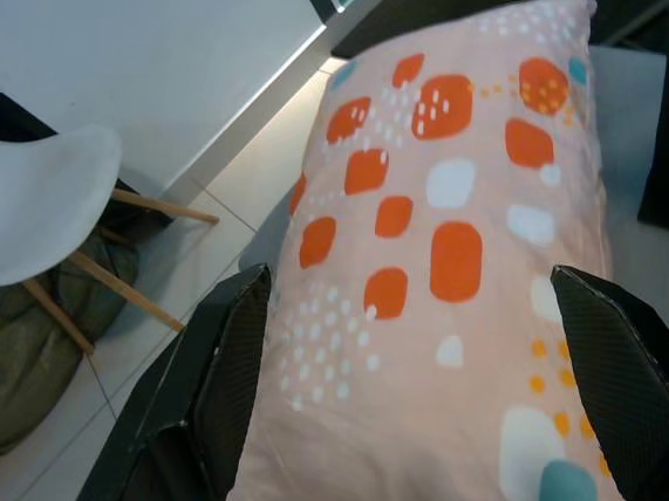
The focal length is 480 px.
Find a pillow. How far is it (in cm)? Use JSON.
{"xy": [417, 384], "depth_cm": 32.2}
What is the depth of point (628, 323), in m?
0.083
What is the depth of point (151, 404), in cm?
7.0
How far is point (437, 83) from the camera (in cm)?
43.9
